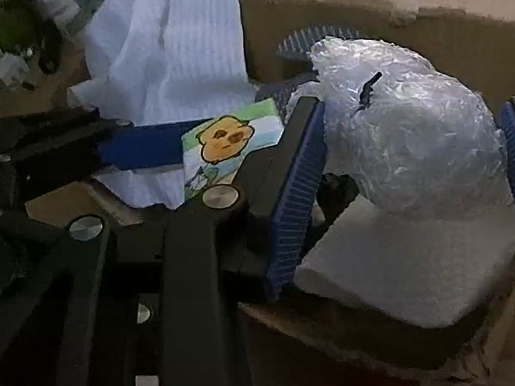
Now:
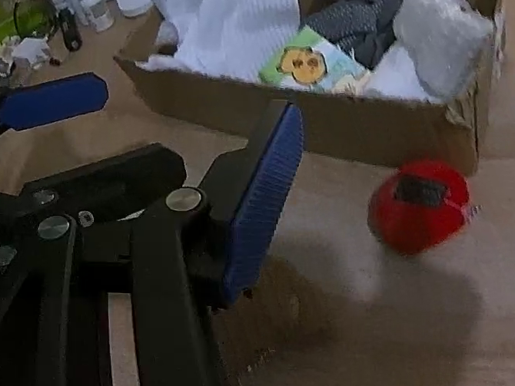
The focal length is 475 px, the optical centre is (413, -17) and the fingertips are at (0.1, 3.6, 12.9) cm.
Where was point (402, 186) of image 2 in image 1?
out of view
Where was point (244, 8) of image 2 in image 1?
[173, 73]
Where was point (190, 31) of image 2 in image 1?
[103, 99]
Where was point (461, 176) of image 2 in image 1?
out of view
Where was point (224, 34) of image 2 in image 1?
[149, 104]
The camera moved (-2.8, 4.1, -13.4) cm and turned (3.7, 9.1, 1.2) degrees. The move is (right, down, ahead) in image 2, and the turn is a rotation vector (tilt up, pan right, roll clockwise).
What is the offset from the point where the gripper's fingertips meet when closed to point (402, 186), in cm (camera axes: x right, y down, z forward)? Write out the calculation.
In image 1: out of view, so can't triangulate
Depth ≈ 22.0 cm
Right of the camera ≈ -0.5 cm
Down from the camera ≈ 10.1 cm
From the fingertips = (right, down, depth) - fingertips = (-0.5, 10.1, 22.0) - (0.1, 3.6, 12.9) = (-0.6, 6.5, 9.1) cm
Between the fingers? no
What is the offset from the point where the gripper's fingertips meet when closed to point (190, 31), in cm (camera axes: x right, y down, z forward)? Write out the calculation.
In image 1: (103, 99)
Lens distortion: too large to triangulate
Depth ≈ 29.8 cm
Right of the camera ≈ -15.2 cm
Down from the camera ≈ 3.3 cm
From the fingertips = (right, down, depth) - fingertips = (-15.2, 3.3, 29.8) - (0.1, 3.6, 12.9) = (-15.3, -0.3, 16.9) cm
Between the fingers? no
